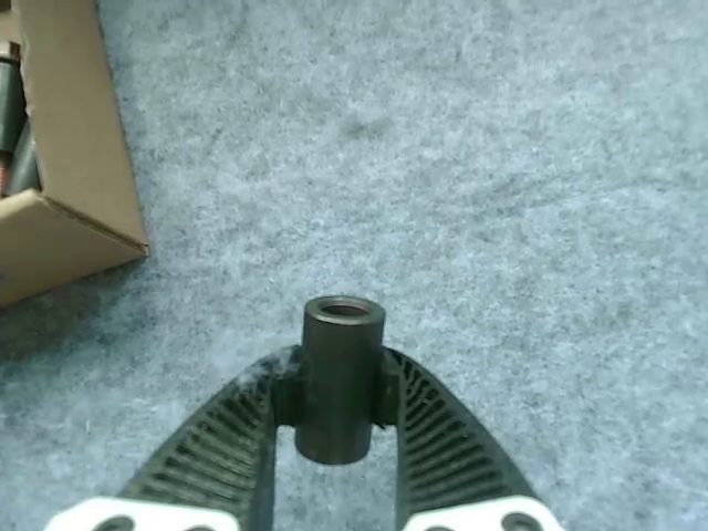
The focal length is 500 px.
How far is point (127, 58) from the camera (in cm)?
19.5
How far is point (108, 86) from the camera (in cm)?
18.7
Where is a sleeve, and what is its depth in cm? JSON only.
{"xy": [341, 372], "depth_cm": 10.9}
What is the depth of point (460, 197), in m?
0.166
